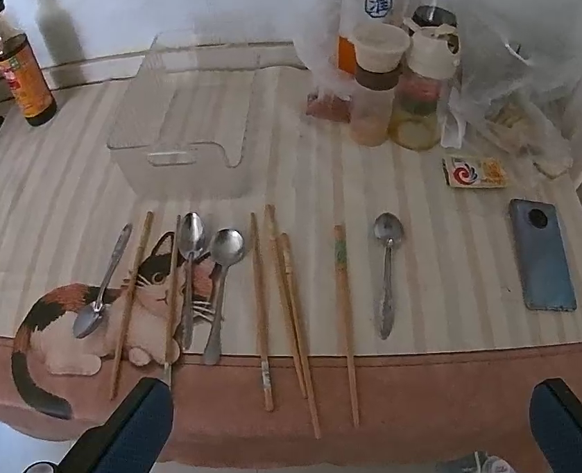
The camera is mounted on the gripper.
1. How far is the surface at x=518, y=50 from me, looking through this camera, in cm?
49.3 cm
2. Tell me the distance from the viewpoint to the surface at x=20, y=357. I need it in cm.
41.8 cm
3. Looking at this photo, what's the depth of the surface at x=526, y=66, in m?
0.485 m
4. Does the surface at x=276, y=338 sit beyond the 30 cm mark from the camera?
yes
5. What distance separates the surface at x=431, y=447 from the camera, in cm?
39.5 cm
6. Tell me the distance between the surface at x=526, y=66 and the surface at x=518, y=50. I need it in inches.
1.1 in
